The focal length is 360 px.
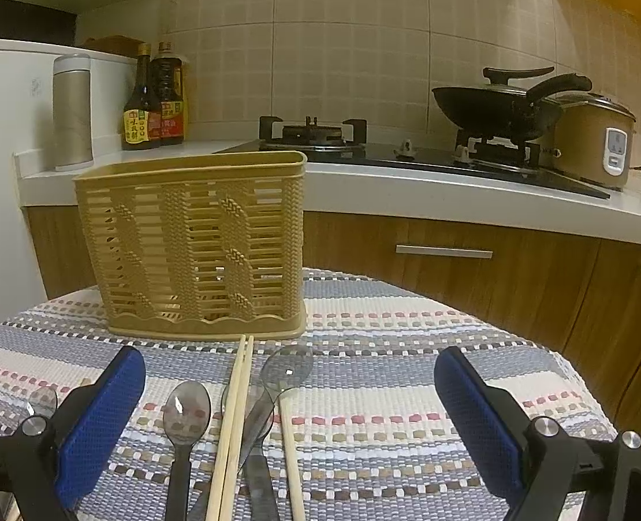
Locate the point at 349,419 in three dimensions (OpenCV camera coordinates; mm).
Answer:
(20, 104, 217)

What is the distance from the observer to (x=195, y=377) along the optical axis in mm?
246

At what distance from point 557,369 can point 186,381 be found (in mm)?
311

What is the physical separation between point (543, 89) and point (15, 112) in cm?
91.9

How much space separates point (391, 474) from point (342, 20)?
1.037m

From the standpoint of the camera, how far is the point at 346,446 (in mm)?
197

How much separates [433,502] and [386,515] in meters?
0.028

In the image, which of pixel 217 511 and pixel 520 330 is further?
pixel 520 330

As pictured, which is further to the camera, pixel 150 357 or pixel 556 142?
pixel 556 142

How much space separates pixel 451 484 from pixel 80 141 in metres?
0.654

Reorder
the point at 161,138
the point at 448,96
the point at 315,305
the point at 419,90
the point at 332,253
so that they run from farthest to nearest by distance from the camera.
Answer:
the point at 419,90, the point at 161,138, the point at 448,96, the point at 332,253, the point at 315,305

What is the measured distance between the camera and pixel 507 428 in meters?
0.069

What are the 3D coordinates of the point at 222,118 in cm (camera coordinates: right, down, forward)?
(-28.2, -41.8, 95.6)

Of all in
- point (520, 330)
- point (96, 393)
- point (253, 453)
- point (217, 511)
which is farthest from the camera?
point (520, 330)

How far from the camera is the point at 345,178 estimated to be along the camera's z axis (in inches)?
16.92

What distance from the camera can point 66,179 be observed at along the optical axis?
1.443 feet

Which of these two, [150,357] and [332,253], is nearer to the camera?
[150,357]

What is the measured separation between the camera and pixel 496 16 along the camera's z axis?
0.795 metres

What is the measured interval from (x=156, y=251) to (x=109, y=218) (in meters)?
0.047

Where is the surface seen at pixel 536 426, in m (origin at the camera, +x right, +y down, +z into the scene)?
(0.052, 0.039, 0.066)

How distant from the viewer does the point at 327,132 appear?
685 millimetres

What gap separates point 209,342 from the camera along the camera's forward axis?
0.937ft

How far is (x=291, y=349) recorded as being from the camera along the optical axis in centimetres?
28.3
